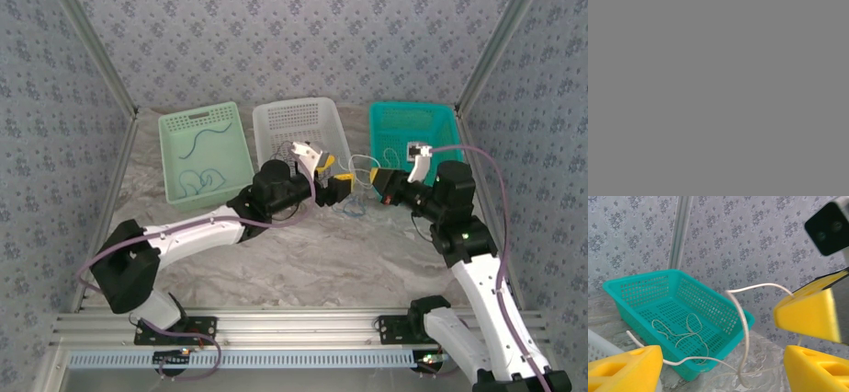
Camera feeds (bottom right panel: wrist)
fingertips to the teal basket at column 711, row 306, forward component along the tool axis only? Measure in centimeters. 39.6 centimetres
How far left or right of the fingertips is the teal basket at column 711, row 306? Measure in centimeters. left by 3.8 centimetres
